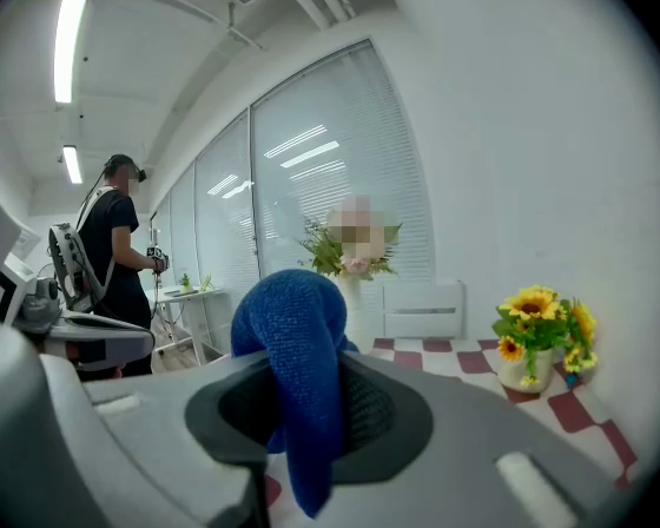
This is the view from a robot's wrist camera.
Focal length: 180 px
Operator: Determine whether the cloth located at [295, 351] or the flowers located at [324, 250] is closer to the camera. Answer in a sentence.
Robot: It looks like the cloth is nearer.
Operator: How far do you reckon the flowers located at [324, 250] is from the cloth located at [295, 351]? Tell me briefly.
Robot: About 31.3 centimetres apart.
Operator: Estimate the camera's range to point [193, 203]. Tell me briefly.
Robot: 167.3 centimetres, roughly.
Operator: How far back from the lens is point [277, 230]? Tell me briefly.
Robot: 113.1 centimetres, roughly.
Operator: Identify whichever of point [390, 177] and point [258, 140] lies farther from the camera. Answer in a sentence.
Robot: Point [258, 140] is deeper.
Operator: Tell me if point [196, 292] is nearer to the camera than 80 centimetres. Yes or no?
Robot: No
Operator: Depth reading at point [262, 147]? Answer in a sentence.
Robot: Its depth is about 113.5 centimetres.
